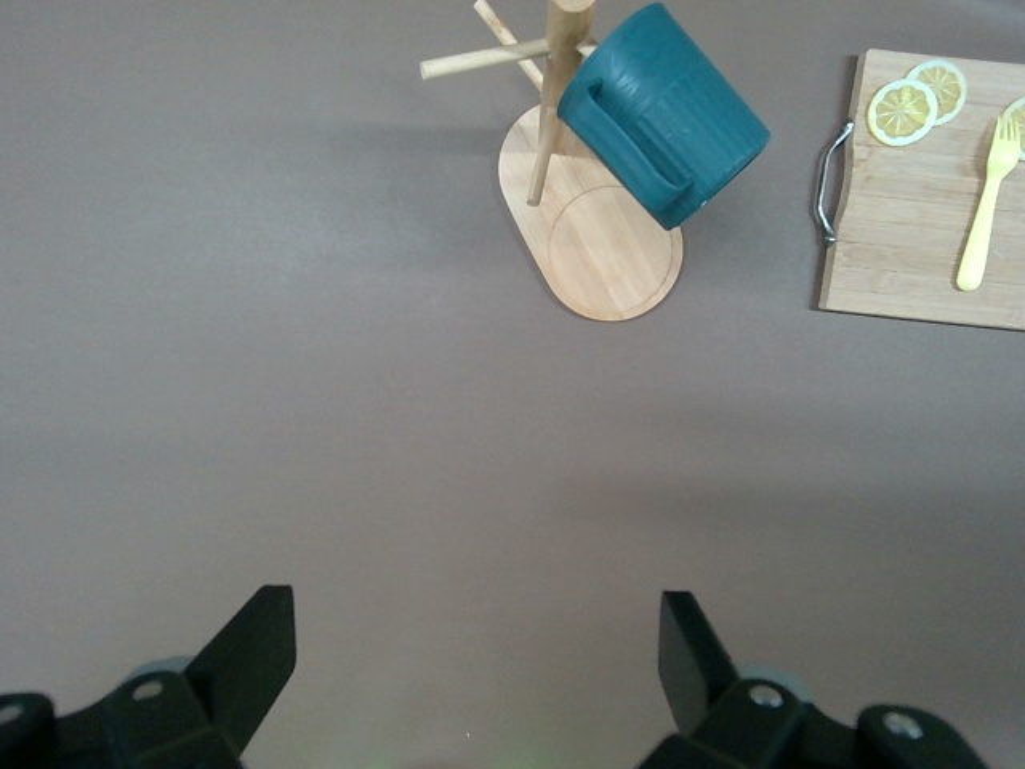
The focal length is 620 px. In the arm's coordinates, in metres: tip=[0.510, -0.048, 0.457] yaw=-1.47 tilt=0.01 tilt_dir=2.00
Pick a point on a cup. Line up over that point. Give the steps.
Cup: pixel (646, 103)
Going straight down, the gripper lands at: (510, 411)
Error right in the picture ≈ 0.071 m
Error up in the picture ≈ 0.180 m
Picture right, in the arm's axes = (cos(yaw), sin(yaw)) = (cos(-1.47), sin(-1.47)) = (0.101, -0.995)
Picture up, in the arm's axes = (-sin(yaw), cos(yaw)) = (0.995, 0.101)
Move = error right × picture right + error up × picture up = 0.071 × (0.101, -0.995) + 0.180 × (0.995, 0.101) = (0.186, -0.052) m
Goal = tip + move = (0.510, -0.048) + (0.186, -0.052) = (0.696, -0.100) m
Distance to move = √(0.186² + (-0.052)²) = 0.193 m
Lined up to begin with (within 0.02 m)? 0.193 ≥ 0.02, so no
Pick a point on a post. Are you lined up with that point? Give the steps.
Post: pixel (564, 31)
Going straight down, the gripper lands at: (510, 411)
Error right in the picture ≈ 0.040 m
Error up in the picture ≈ 0.237 m
Picture right, in the arm's axes = (cos(yaw), sin(yaw)) = (cos(-1.47), sin(-1.47)) = (0.101, -0.995)
Picture up, in the arm's axes = (-sin(yaw), cos(yaw)) = (0.995, 0.101)
Move = error right × picture right + error up × picture up = 0.040 × (0.101, -0.995) + 0.237 × (0.995, 0.101) = (0.240, -0.016) m
Goal = tip + move = (0.510, -0.048) + (0.240, -0.016) = (0.750, -0.064) m
Distance to move = √(0.240² + (-0.016)²) = 0.241 m
Lined up (within 0.02 m)? 0.241 ≥ 0.02, so no
